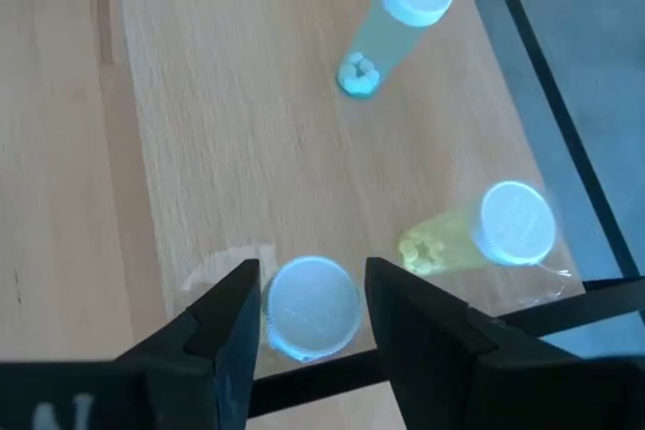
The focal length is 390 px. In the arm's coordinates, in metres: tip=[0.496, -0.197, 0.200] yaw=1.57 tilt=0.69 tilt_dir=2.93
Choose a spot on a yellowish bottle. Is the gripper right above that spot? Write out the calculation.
Yellowish bottle: at (311, 306)
Spot straight below the gripper: (312, 277)
Gap right in the image: about -0.002 m
Gap up in the image: about -0.009 m
Image right, in the arm's axes = (cos(yaw), sin(yaw)) = (cos(1.57), sin(1.57)) = (0.001, 1.000)
Image up, in the arm's axes = (-sin(yaw), cos(yaw)) = (-1.000, 0.001)
Move = gap right * image right + gap up * image up = -0.002 * (0.001, 1.000) + (-0.009) * (-1.000, 0.001) = (0.009, -0.002) m
New position = tip + move = (0.496, -0.197) + (0.009, -0.002) = (0.505, -0.199) m
Length of the move = sqrt(0.009^2 + (-0.002)^2) = 0.009 m
Lined up (within 0.02 m)? 0.009 < 0.02, so yes
